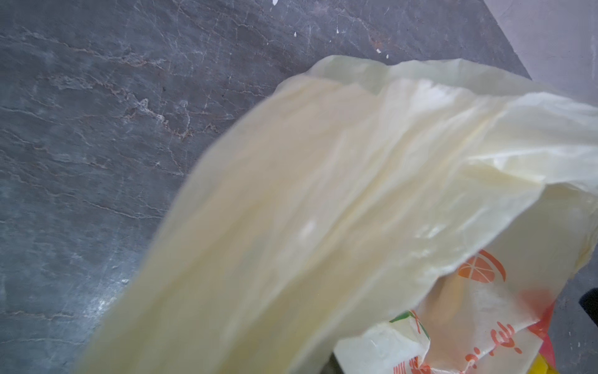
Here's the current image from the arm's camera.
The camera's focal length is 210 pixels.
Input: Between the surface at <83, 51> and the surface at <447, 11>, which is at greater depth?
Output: The surface at <447, 11>.
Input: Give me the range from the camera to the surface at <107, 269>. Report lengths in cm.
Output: Approximately 13.4 centimetres.
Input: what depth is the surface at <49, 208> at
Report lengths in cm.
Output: Approximately 12.6 centimetres.
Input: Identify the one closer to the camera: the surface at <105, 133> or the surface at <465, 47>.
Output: The surface at <105, 133>.
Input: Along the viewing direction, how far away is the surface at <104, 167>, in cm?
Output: Approximately 13.8 centimetres.
